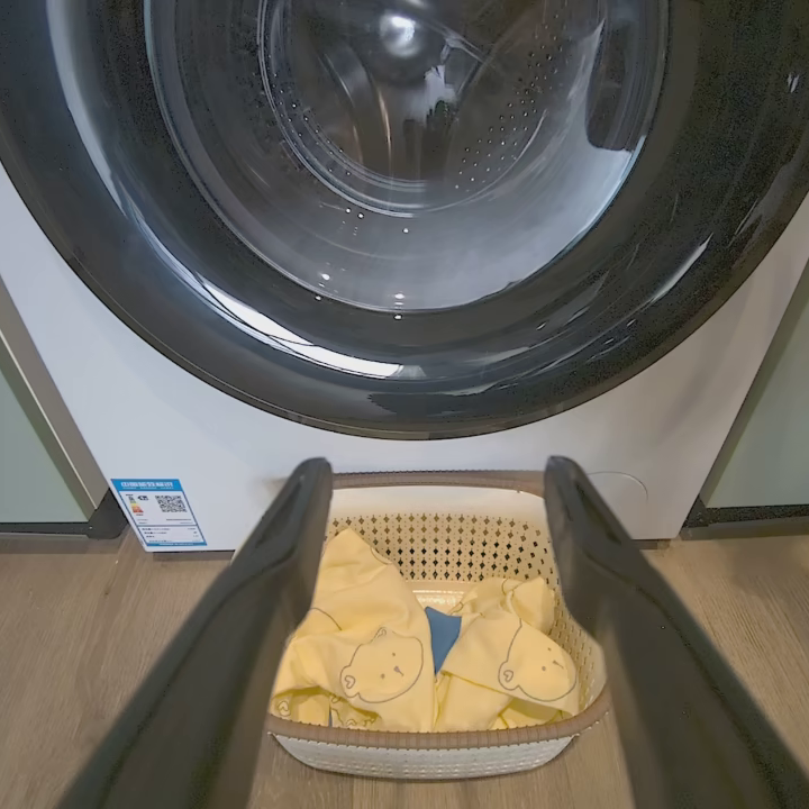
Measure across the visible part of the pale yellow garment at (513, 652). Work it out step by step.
True size ≈ 10.1 cm
Opposite edges: (447, 655), (564, 651)
Size in the image = √((564 − 447)² + (655 − 651)²) = 117 px
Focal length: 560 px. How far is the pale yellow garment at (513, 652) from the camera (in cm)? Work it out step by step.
Distance from the camera = focal length × true size ÷ size in the image = 560 × 10.1 ÷ 117 = 48.3 cm
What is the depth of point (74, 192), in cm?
32.9
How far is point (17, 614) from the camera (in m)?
0.60
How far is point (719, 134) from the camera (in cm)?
31.6
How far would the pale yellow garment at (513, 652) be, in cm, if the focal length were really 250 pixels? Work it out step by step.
Distance from the camera = focal length × true size ÷ size in the image = 250 × 10.1 ÷ 117 = 21.6 cm
